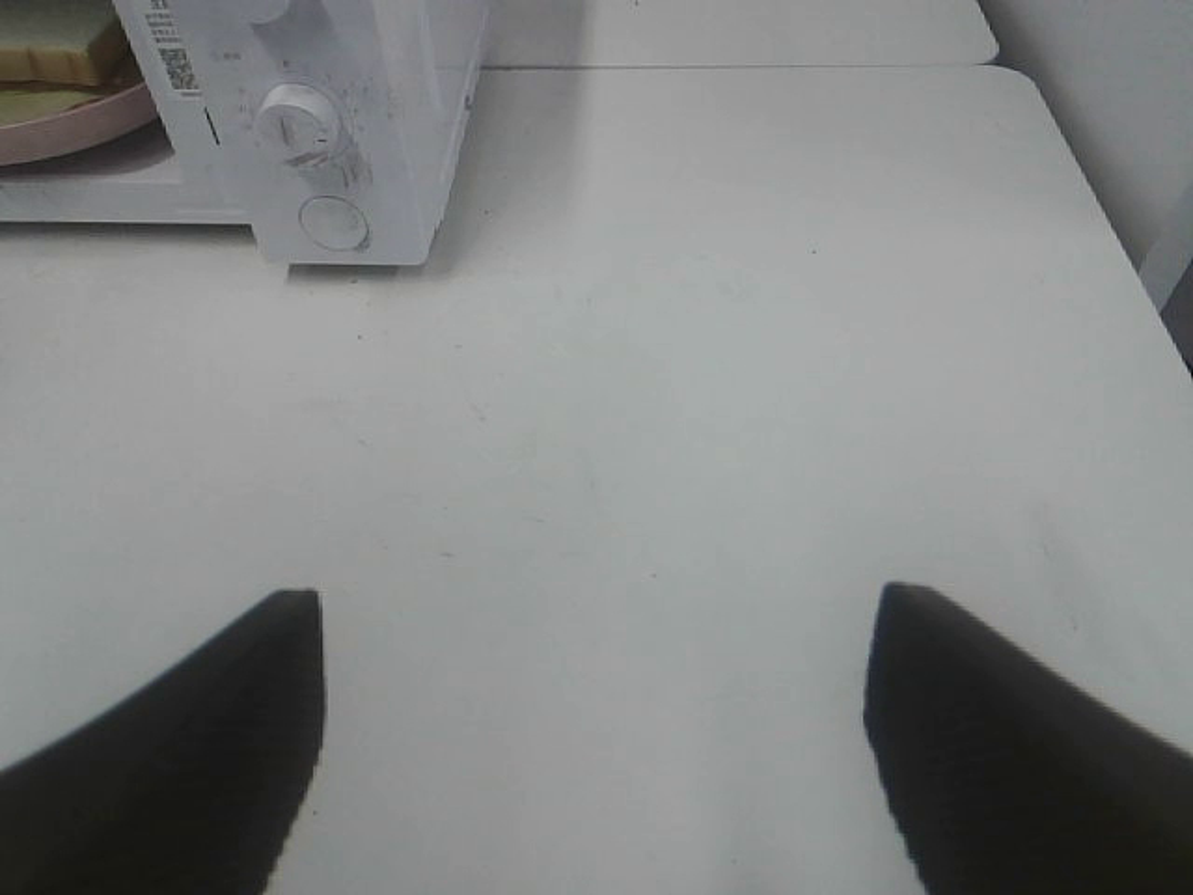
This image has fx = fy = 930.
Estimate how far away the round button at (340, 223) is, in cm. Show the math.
True span ≈ 3.4 cm
Edges: (302, 223), (366, 223)
Span in pixels = 366 − 302 = 64 px
Distance from the camera = focal length × true span ÷ span in pixels = 930 × 3.4 ÷ 64 = 49.4 cm
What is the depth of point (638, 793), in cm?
34.4
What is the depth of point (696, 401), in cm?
47.2
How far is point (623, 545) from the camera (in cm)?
41.6
